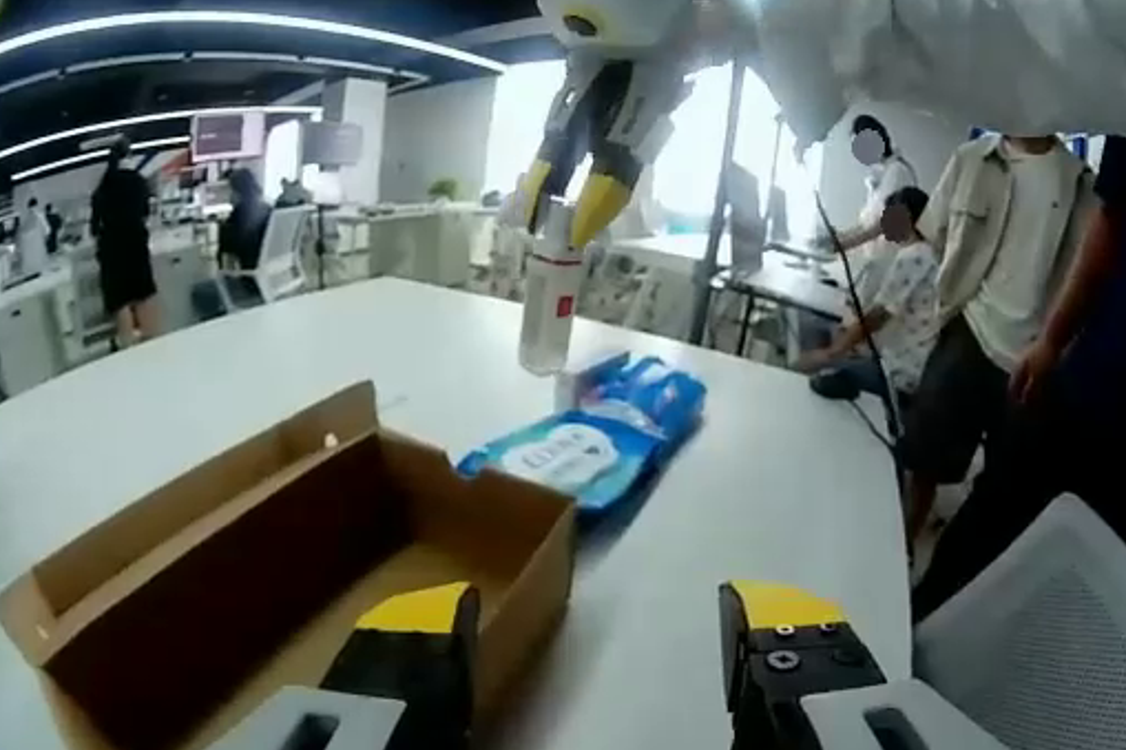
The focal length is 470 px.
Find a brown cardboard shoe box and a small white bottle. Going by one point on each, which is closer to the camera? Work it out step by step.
Brown cardboard shoe box: at (244, 627), depth ≈ 18.4 cm
Small white bottle: at (554, 264), depth ≈ 28.8 cm
Depths: 18.4 < 28.8
Closer to the camera: brown cardboard shoe box
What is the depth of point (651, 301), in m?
2.49
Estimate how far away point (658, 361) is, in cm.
55.3
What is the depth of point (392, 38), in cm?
343.1
